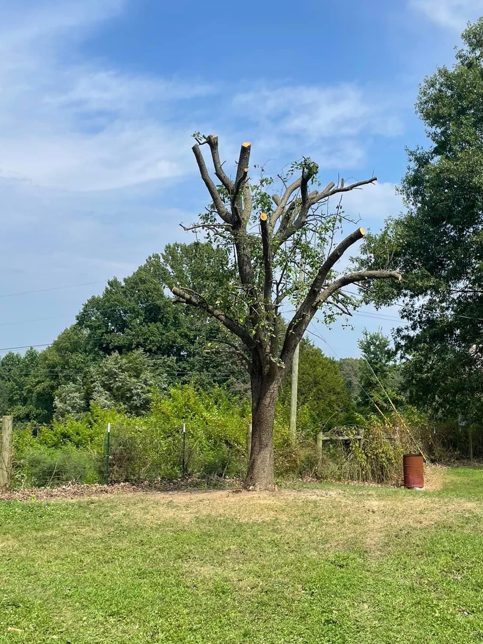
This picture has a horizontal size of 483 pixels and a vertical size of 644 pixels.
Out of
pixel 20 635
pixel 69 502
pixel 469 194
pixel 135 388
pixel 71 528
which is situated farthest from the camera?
pixel 135 388

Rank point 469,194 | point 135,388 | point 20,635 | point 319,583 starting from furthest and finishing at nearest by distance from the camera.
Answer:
point 135,388 → point 469,194 → point 319,583 → point 20,635

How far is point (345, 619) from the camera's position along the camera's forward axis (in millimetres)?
4850

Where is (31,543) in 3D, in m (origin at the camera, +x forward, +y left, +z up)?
(7.26, 2.31, -2.44)

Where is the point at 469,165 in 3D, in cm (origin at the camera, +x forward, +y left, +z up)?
(1642, -606, 415)

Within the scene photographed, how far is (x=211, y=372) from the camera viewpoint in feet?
149

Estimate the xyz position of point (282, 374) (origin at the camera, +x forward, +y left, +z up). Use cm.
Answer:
(1048, -68, -87)

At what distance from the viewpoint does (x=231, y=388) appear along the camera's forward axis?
123 ft

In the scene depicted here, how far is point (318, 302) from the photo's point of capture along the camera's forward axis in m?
10.3

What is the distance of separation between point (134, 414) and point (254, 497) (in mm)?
31291

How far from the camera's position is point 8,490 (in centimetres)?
1066

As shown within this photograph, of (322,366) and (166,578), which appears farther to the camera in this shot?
(322,366)

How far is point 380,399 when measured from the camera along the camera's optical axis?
16649 millimetres

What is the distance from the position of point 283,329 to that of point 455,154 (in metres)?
8.96

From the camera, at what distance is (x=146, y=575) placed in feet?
19.5

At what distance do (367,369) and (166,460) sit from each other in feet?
50.9

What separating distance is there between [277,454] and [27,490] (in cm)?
472

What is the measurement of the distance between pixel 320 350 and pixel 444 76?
19.5 meters

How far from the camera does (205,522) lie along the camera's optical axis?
8120 mm

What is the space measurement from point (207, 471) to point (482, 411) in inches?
387

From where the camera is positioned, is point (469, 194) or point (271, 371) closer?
point (271, 371)

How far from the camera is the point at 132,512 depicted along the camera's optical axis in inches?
351

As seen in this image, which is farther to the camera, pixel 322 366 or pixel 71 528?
pixel 322 366
